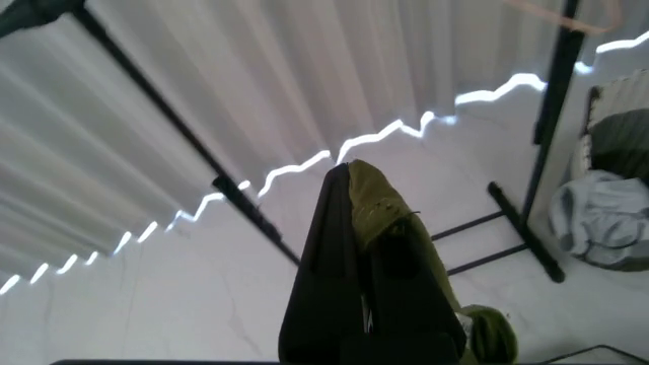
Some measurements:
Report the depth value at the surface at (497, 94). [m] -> about 1.507 meters
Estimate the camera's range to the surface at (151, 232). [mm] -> about 1720 millimeters
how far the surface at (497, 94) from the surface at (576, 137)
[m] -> about 0.378 meters
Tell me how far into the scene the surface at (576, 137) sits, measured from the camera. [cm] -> about 127.2 centimeters
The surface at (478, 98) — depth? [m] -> about 1.523 meters
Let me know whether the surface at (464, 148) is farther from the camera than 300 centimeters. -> no
